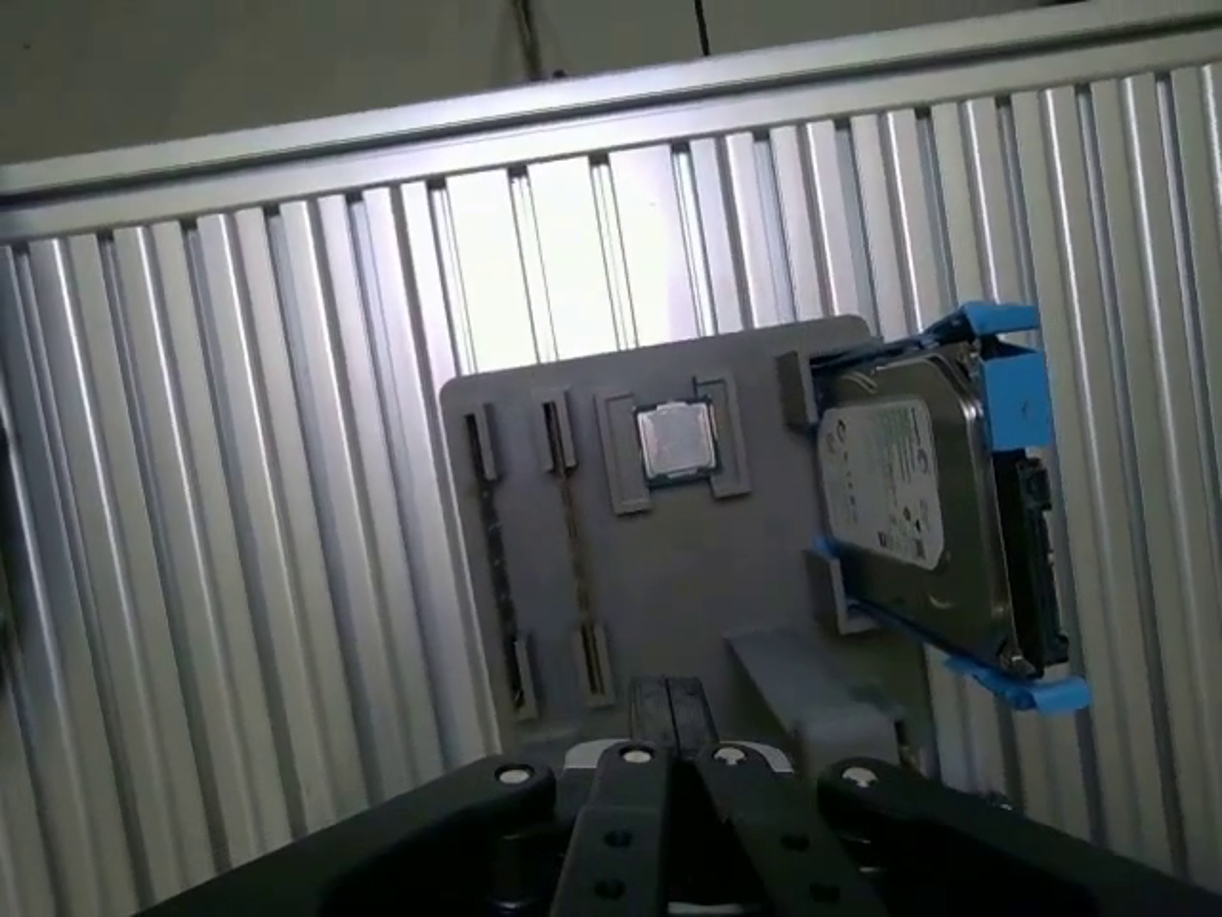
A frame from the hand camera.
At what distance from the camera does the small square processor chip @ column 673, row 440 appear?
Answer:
13.7 inches.
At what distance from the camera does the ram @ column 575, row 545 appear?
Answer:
14.1 inches.
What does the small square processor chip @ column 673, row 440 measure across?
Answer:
1.3 inches.
